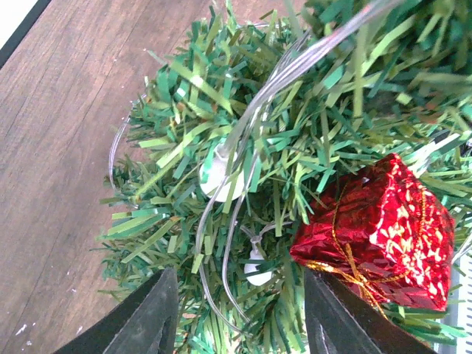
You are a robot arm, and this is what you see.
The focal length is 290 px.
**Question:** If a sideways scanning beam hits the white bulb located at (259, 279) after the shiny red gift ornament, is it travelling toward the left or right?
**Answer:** Left.

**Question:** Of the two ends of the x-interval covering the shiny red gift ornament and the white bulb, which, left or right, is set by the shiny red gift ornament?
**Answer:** Right.

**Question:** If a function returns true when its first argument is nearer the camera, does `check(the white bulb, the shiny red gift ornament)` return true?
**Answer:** No.

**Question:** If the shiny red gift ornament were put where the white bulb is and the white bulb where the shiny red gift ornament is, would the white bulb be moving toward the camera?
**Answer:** Yes.

